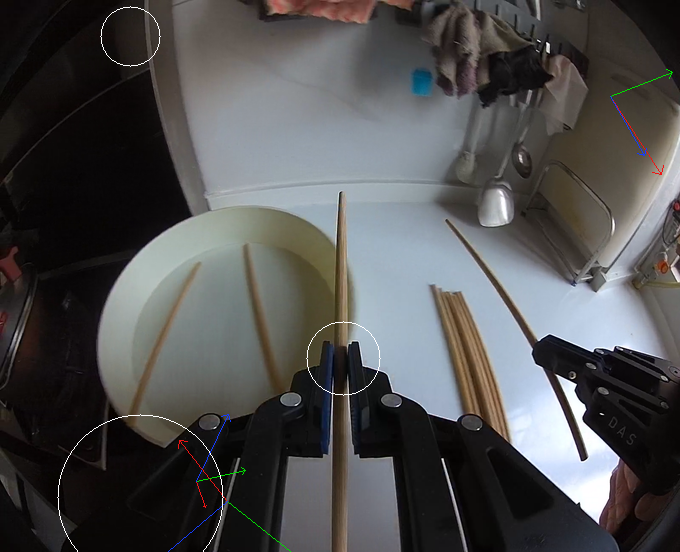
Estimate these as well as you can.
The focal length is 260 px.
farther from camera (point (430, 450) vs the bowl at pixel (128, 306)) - The bowl at pixel (128, 306).
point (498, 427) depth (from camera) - 0.216 m.
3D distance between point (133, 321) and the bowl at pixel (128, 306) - 0.021 m.
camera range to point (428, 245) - 0.397 m.
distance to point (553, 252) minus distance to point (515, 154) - 0.071 m.
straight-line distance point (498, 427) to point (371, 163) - 0.434 m.
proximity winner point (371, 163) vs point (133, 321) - Point (133, 321).
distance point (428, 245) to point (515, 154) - 0.243 m.
